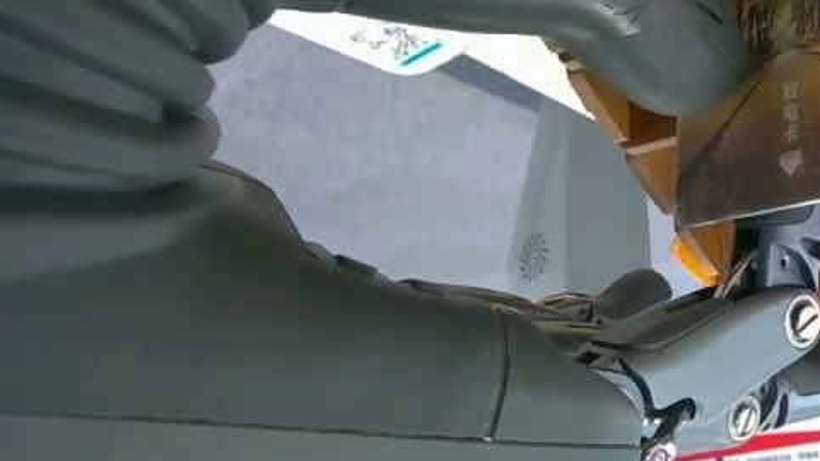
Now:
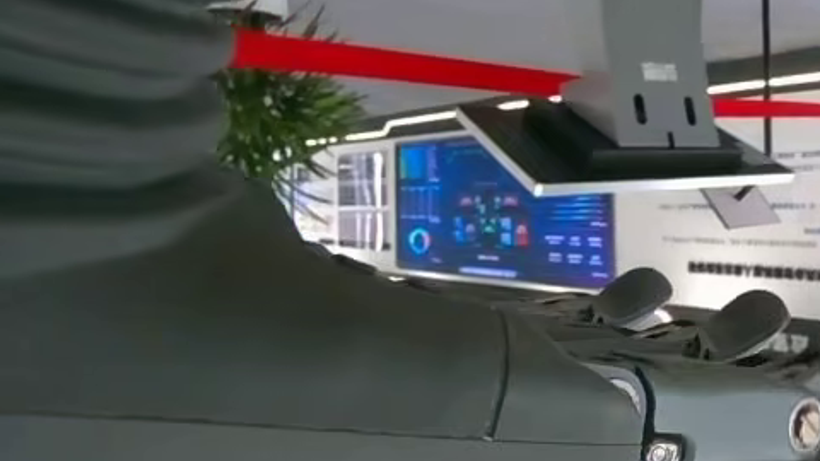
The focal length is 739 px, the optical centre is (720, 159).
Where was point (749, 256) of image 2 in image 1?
out of view
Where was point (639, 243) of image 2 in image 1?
out of view
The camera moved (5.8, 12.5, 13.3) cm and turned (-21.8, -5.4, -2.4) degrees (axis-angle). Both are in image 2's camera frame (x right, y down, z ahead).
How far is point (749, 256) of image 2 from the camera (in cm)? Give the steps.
Same point in image 1: out of view, so can't triangulate
Estimated depth: about 614.8 cm
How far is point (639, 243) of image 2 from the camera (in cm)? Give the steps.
Same point in image 1: out of view, so can't triangulate
Estimated depth: about 689.6 cm
